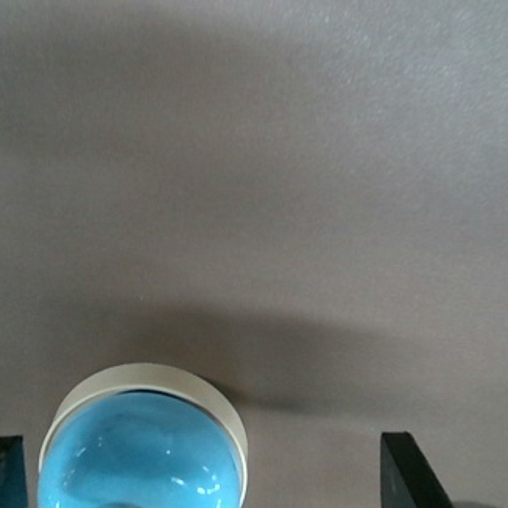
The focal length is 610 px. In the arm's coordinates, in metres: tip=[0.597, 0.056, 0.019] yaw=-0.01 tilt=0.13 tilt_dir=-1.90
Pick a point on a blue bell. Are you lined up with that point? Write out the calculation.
Blue bell: at (142, 497)
Where the gripper would land: (202, 444)
Gap right in the image ≈ -0.015 m
Gap up in the image ≈ -0.008 m
Image right, in the arm's axes = (cos(yaw), sin(yaw)) = (cos(-0.01), sin(-0.01)) = (1.000, -0.010)
Image up, in the arm's axes = (-sin(yaw), cos(yaw)) = (0.010, 1.000)
Move = gap right × image right + gap up × image up = -0.015 × (1.000, -0.010) + (-0.008) × (0.010, 1.000) = (-0.015, -0.008) m
Goal = tip + move = (0.597, 0.056) + (-0.015, -0.008) = (0.582, 0.048) m
Length of the move = √((-0.015)² + (-0.008)²) = 0.017 m
Lined up (within 0.02 m)? 0.017 < 0.02, so yes
